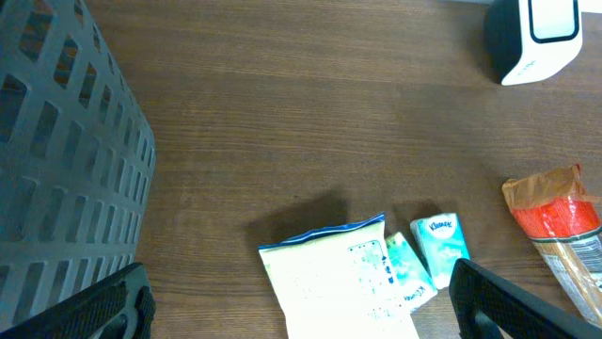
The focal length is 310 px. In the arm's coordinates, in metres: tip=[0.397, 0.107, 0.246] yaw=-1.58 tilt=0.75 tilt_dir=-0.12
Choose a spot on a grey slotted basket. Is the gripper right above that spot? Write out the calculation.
Grey slotted basket: pixel (78, 140)
Spot straight below the gripper: (279, 265)
Gap right in the image ≈ -0.130 m
Gap up in the image ≈ 0.075 m
Image right, in the arm's axes = (cos(yaw), sin(yaw)) = (cos(-1.58), sin(-1.58)) = (-0.009, -1.000)
Image up, in the arm's axes = (-sin(yaw), cos(yaw)) = (1.000, -0.009)
Move = gap right · image right + gap up · image up = -0.130 · (-0.009, -1.000) + 0.075 · (1.000, -0.009) = (0.076, 0.129) m
Goal = tip + move = (0.397, 0.107) + (0.076, 0.129) = (0.473, 0.236) m
Length of the move = √(0.076² + 0.129²) = 0.150 m
Lined up (within 0.02 m)? 0.150 ≥ 0.02, so no
